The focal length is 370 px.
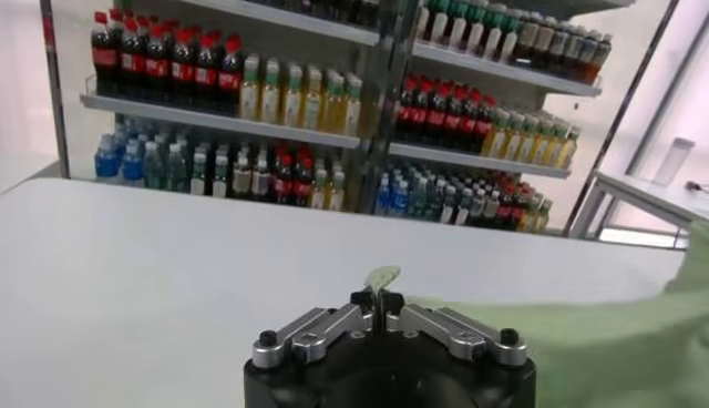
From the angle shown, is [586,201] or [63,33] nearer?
[63,33]

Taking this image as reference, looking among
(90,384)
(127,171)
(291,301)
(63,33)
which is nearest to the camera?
(90,384)

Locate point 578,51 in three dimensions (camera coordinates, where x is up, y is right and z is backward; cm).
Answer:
(63.4, 89.9, -145.1)

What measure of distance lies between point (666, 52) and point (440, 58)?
5.983ft

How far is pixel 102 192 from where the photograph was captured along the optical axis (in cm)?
45.8

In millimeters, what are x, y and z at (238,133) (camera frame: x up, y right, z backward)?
(314, -478, -1502)

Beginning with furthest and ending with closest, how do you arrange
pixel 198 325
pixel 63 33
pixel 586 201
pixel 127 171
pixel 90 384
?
pixel 586 201, pixel 127 171, pixel 63 33, pixel 198 325, pixel 90 384

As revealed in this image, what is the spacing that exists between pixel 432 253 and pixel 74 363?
405 millimetres

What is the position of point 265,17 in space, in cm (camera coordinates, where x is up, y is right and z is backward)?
(61.0, -28.4, -115.1)

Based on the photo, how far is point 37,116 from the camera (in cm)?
180.3

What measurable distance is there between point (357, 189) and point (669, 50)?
2.209 metres

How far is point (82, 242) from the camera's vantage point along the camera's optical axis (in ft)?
1.206

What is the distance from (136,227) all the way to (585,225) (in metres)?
1.640

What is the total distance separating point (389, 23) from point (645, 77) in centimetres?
196.6

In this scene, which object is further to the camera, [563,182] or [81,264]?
[563,182]

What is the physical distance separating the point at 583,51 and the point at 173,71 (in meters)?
1.543

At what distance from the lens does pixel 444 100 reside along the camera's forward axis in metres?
1.412

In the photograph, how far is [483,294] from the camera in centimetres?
44.8

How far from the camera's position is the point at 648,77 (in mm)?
2225

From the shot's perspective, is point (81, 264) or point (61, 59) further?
point (61, 59)

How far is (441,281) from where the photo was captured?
0.455 meters

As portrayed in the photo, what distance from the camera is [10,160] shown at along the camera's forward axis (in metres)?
0.481

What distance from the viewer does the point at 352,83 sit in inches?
51.86
